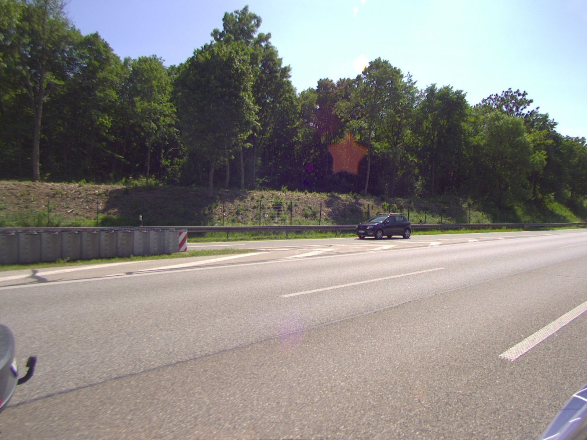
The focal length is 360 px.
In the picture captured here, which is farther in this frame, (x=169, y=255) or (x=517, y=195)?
(x=517, y=195)

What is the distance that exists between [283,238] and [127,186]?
1665 centimetres

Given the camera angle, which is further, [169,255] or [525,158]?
[525,158]

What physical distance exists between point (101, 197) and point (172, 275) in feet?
67.1

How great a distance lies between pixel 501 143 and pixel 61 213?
51841 millimetres

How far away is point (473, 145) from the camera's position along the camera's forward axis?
203 ft

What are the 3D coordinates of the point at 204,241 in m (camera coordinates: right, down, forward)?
(-4.81, 1.13, 19.74)

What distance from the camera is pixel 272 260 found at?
1158cm

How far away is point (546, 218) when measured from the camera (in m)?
52.7

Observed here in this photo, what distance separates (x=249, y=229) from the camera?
21469 mm

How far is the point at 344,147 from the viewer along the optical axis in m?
59.2

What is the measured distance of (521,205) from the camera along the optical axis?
54.2m

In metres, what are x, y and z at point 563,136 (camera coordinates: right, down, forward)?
(46.64, -13.81, 62.92)

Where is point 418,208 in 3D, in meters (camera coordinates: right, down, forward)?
(13.34, -1.15, 39.04)

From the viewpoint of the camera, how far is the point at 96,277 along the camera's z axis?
27.5 ft

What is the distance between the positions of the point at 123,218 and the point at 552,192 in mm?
66645

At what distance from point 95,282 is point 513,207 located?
54.0 meters

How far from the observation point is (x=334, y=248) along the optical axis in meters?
16.1

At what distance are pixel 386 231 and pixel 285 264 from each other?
45.0 feet

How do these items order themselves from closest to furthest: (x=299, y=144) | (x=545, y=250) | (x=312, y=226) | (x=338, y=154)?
(x=545, y=250)
(x=312, y=226)
(x=299, y=144)
(x=338, y=154)

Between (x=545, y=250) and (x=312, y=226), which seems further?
(x=312, y=226)

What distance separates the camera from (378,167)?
52.6 meters

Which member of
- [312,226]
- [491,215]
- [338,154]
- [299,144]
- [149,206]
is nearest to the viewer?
[312,226]
